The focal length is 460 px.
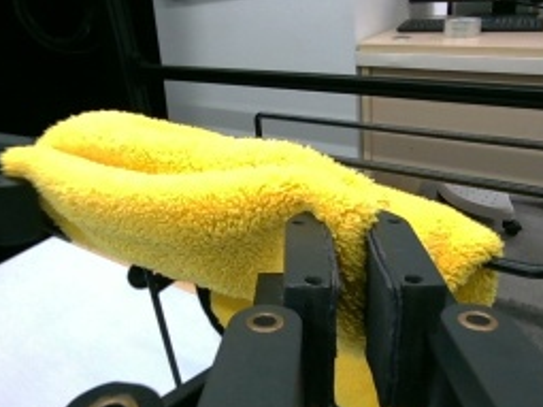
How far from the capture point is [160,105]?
5.647 feet

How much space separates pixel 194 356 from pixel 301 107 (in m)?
1.238

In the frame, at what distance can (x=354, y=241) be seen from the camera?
0.314 feet

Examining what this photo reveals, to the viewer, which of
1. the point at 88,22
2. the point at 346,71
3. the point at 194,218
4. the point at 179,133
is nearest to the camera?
the point at 194,218

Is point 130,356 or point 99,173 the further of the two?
point 130,356

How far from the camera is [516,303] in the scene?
136.7cm

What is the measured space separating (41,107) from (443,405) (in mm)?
1711

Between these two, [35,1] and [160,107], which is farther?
[160,107]

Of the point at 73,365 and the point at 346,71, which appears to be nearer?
the point at 73,365

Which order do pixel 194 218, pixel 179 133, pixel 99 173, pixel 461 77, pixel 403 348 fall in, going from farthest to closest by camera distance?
pixel 461 77, pixel 179 133, pixel 99 173, pixel 194 218, pixel 403 348

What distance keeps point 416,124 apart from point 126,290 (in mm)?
1108

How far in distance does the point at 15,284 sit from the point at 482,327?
0.693 metres

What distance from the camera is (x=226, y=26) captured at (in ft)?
5.328

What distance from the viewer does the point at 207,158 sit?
0.158m

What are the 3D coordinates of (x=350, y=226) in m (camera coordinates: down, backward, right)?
(0.005, -0.096, 0.017)

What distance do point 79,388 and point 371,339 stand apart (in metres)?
0.449

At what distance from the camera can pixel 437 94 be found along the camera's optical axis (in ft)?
3.246

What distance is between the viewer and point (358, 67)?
140.9 centimetres

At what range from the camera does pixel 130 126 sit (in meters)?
0.174

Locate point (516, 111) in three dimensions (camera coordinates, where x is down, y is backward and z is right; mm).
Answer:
(-251, -1226, 670)

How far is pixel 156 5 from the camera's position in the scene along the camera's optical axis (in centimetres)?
175.9

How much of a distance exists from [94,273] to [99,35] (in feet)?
3.867

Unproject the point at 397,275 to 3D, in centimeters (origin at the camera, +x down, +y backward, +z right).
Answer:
(1.2, -7.5, 2.1)
